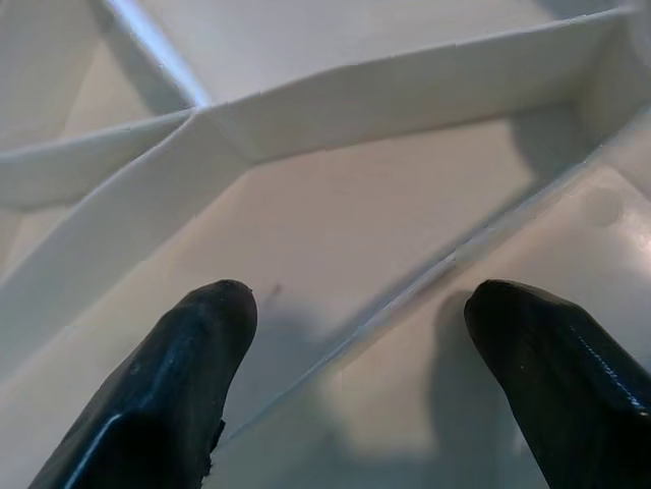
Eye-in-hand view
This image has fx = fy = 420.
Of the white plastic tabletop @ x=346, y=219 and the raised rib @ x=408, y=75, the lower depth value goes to the raised rib.
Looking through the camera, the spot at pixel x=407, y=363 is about 10.8 cm away.
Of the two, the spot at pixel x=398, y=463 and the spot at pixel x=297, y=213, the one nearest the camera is the spot at pixel x=398, y=463.
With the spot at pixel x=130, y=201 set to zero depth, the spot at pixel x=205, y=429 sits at -5.6 cm.
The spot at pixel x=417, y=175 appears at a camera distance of 12.1 cm.
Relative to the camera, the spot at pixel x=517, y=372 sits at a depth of 8.3 cm.
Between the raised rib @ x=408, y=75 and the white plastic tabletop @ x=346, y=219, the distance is 4.4 cm.
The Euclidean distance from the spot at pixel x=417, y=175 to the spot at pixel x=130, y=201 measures 8.8 cm.
